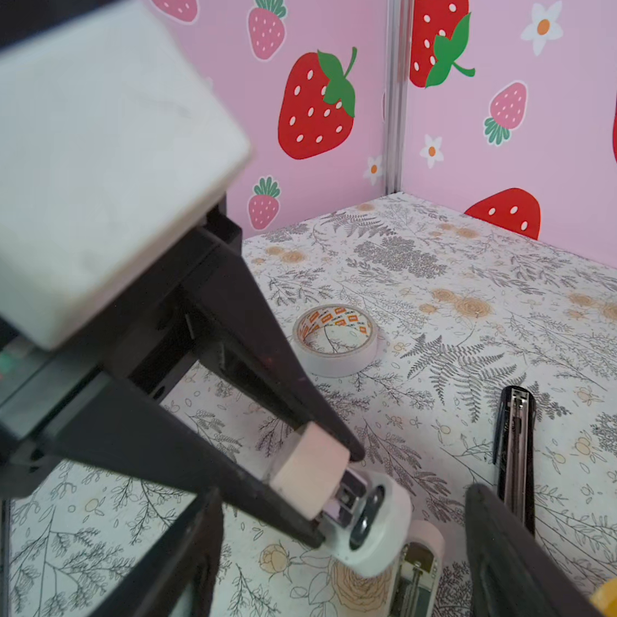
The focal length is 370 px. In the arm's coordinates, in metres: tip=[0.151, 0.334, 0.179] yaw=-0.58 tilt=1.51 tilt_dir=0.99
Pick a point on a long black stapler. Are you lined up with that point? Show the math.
Long black stapler: pixel (514, 449)
Going straight down, the gripper lands at: (341, 556)
Gap right in the image ≈ 0.125 m
Gap up in the image ≈ 0.125 m
Image right, in the arm's axes = (cos(yaw), sin(yaw)) = (cos(-0.58), sin(-0.58)) = (0.836, -0.548)
Image up, in the arm's axes = (-sin(yaw), cos(yaw)) = (0.548, 0.836)
Move = gap right × image right + gap up × image up = 0.125 × (0.836, -0.548) + 0.125 × (0.548, 0.836) = (0.173, 0.036) m
Target = tip + move = (0.151, 0.334) + (0.173, 0.036) = (0.324, 0.370) m
Length of the move = √(0.173² + 0.036²) = 0.177 m
Lined up (within 0.02 m)? 0.177 ≥ 0.02, so no
